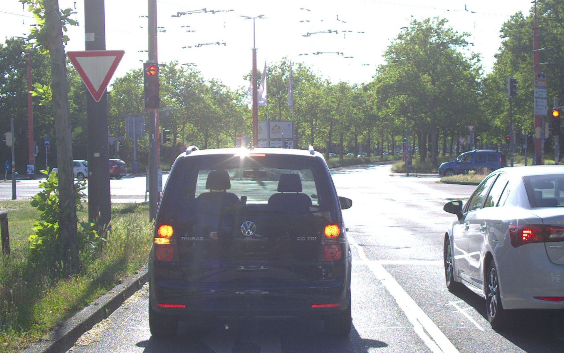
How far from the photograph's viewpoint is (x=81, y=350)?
804 cm

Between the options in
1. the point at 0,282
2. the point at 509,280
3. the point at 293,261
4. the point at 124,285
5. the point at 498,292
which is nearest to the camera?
the point at 293,261

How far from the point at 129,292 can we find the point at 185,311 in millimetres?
2922

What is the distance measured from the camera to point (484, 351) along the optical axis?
8113 millimetres

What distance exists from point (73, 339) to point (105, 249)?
16.1 ft

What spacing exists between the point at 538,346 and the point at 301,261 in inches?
86.8

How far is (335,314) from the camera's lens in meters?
7.97

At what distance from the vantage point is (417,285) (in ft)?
40.7

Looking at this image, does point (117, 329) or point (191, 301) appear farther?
point (117, 329)

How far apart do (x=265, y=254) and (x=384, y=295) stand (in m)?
3.85

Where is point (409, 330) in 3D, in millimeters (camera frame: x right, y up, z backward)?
(1161, -1407, -9068)

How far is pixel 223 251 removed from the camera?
758 centimetres

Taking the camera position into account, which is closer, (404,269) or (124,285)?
(124,285)

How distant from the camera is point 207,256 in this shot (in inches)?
322

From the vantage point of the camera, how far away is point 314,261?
8001 mm

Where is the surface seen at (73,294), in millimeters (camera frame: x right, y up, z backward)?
(-2037, -1184, -9919)

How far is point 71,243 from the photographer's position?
481 inches

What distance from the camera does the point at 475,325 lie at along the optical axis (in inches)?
366

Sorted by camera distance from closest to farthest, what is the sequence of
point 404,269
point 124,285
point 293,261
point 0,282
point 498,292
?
point 293,261, point 498,292, point 0,282, point 124,285, point 404,269

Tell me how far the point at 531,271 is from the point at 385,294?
3.41 metres

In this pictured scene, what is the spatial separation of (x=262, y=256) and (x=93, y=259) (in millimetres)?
4547

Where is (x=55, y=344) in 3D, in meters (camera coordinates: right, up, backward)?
(-1.72, -1.30, -7.68)

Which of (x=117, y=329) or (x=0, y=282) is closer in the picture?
(x=117, y=329)
